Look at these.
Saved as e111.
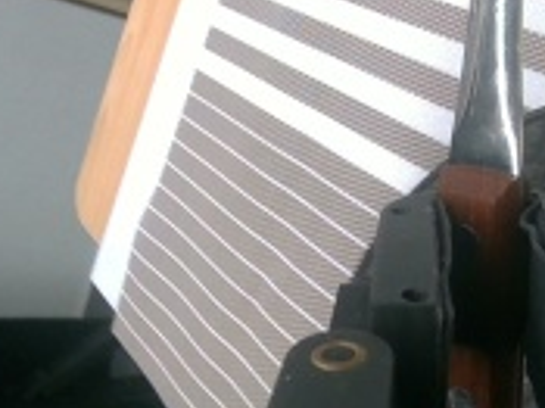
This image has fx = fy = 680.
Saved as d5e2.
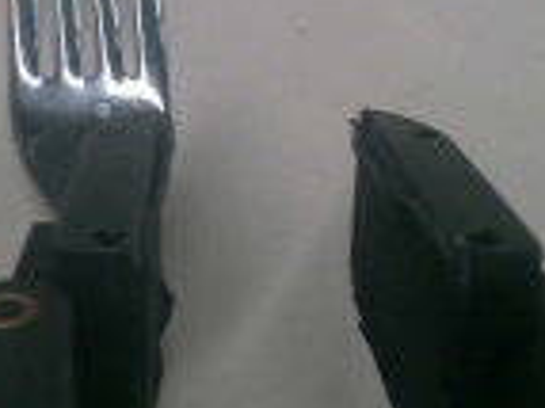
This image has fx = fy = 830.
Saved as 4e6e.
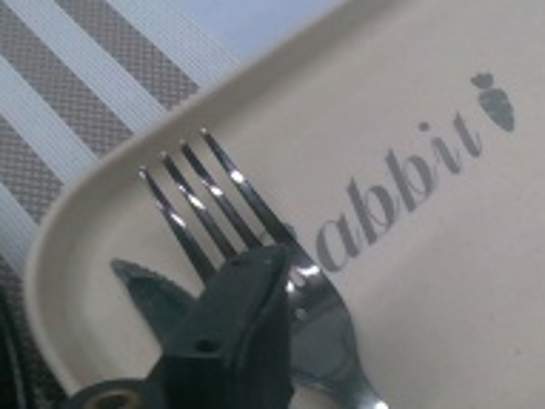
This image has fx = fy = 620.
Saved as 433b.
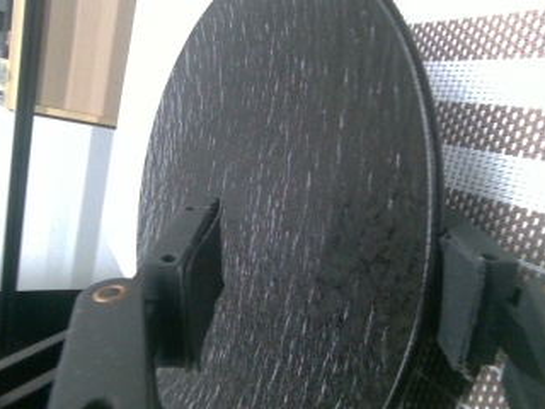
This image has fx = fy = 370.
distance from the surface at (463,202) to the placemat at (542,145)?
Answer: 2.2 cm
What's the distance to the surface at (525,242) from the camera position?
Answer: 8.4 cm
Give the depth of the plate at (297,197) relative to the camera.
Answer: 13.6 cm
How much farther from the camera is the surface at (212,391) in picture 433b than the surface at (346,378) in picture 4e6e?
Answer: 2.8 cm
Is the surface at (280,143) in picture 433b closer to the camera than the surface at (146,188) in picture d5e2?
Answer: no
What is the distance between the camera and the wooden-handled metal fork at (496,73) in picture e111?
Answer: 9.0 cm
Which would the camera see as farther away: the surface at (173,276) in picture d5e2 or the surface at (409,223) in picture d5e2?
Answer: the surface at (173,276) in picture d5e2
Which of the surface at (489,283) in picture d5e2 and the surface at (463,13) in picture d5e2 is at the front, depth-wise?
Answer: the surface at (489,283) in picture d5e2
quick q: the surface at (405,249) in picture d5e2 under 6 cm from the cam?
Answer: no
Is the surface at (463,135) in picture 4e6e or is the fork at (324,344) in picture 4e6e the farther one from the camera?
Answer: the surface at (463,135) in picture 4e6e
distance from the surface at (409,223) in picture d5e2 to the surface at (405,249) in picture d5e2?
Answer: 0.3 cm
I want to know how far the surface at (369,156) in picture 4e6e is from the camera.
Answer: 16.3 cm
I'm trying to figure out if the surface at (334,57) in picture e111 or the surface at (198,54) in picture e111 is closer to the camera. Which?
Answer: the surface at (334,57) in picture e111
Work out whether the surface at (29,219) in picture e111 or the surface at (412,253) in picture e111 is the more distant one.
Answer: the surface at (29,219) in picture e111
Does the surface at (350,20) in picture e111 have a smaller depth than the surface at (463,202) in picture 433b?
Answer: no
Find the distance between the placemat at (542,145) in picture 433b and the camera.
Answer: 8.3 cm
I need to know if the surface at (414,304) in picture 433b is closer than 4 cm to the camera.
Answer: no
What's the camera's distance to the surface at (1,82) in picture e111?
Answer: 132.0 cm
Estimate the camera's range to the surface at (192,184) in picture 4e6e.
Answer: 16.5 cm
